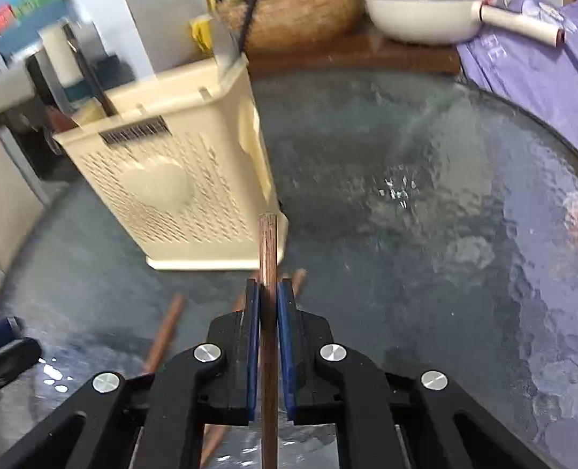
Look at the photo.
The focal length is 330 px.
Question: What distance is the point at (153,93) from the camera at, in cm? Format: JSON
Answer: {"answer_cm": 23}

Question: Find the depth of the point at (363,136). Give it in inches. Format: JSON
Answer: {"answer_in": 15}

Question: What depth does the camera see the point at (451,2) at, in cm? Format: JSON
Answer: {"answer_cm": 45}

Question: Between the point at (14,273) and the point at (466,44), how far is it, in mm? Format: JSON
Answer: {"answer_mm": 910}

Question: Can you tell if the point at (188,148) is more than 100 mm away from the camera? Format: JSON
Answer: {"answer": true}

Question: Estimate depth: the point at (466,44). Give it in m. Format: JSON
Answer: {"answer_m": 0.53}

